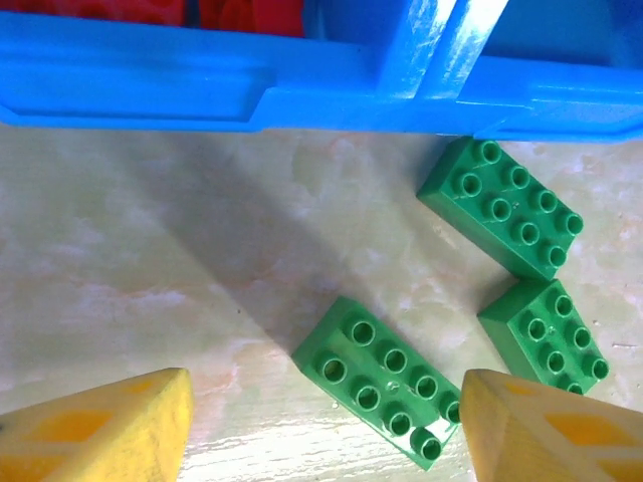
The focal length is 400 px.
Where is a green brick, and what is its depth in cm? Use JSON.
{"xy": [352, 355], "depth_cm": 14.2}
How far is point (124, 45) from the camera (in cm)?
9.1
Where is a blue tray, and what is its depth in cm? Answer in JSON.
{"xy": [492, 69], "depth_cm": 11.6}
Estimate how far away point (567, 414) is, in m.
0.07
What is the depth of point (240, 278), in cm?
15.0
